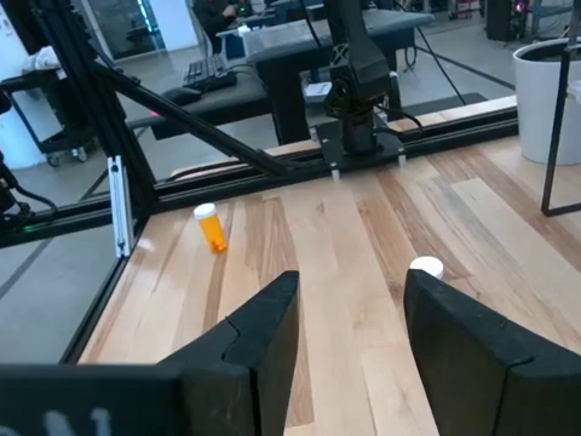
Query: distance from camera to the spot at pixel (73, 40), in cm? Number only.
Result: 52.4
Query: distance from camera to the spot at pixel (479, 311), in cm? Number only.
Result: 7.5
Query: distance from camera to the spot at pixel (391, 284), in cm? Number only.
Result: 39.5
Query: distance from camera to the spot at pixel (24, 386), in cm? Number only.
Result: 3.6
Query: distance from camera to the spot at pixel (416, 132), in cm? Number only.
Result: 66.5
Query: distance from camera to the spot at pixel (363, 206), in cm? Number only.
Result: 53.5
